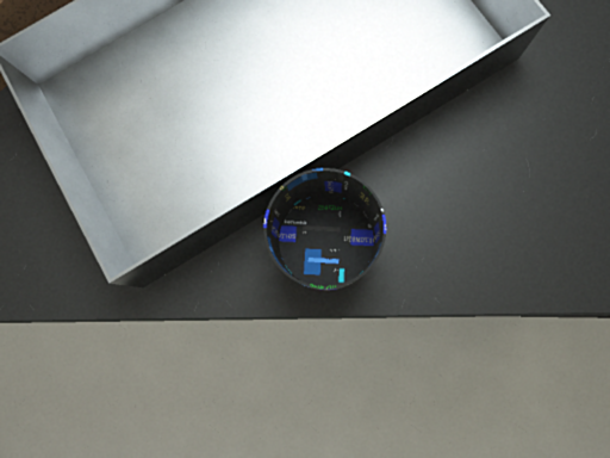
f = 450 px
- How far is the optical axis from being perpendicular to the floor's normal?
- around 79 degrees
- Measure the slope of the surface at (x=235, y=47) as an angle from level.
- around 0 degrees
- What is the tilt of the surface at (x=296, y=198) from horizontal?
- around 86 degrees
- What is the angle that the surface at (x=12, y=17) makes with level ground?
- around 90 degrees
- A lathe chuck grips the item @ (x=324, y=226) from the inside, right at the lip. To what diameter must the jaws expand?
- around 7.2 cm
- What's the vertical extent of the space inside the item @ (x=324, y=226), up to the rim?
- around 5.1 cm
